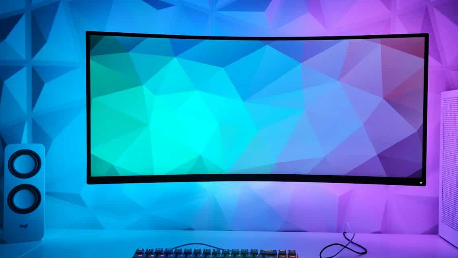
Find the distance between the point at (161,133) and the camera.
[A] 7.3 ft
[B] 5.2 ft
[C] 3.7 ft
C
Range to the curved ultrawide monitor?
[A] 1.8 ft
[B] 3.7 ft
B
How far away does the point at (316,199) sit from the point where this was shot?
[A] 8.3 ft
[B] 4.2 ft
B
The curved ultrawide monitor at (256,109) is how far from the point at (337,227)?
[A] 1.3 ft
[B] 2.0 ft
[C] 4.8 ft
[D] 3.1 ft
A
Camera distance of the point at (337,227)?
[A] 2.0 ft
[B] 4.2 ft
B
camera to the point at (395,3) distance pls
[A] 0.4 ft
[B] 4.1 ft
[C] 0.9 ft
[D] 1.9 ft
B
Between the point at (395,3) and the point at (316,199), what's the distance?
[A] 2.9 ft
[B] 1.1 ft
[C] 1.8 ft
C
